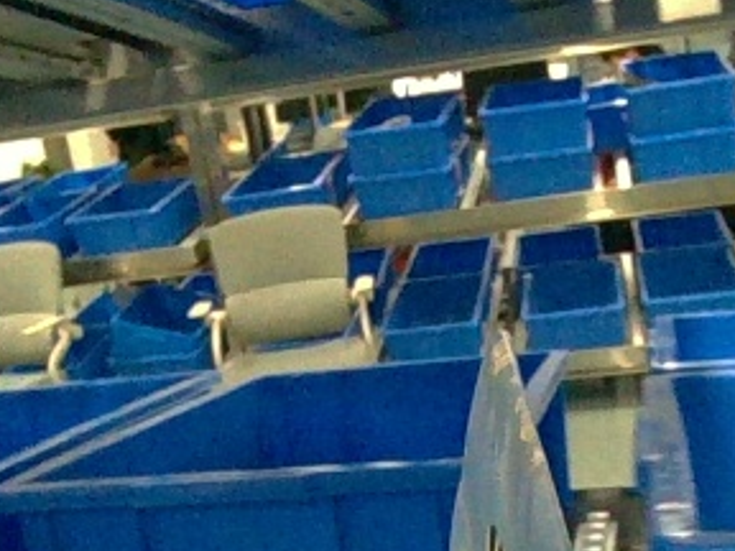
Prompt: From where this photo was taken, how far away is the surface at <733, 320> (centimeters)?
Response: It's roughly 92.1 centimeters from the lens.

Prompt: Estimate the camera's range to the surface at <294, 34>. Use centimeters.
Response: About 94.2 centimeters from the camera.

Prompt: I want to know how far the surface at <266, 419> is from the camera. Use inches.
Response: 41.4 inches or so.

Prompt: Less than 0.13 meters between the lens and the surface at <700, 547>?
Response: no

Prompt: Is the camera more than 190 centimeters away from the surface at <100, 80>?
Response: no

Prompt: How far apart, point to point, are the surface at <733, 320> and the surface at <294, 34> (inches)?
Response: Close to 18.6 inches.

